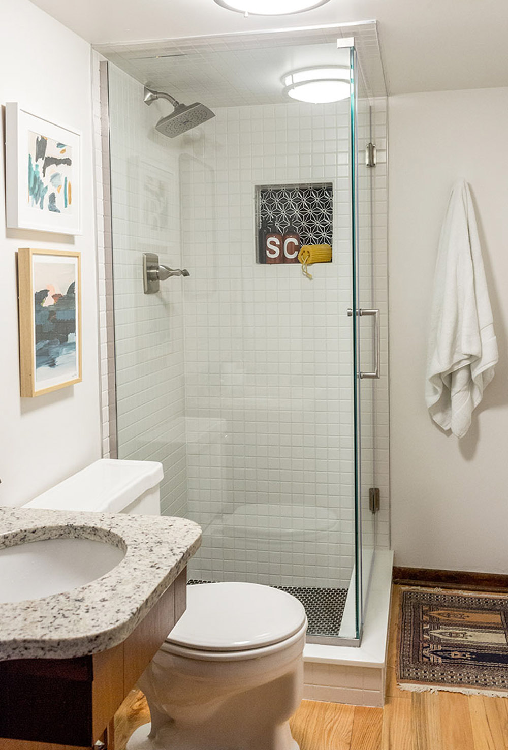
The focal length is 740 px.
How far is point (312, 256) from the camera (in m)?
2.406
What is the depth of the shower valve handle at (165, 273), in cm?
256.4
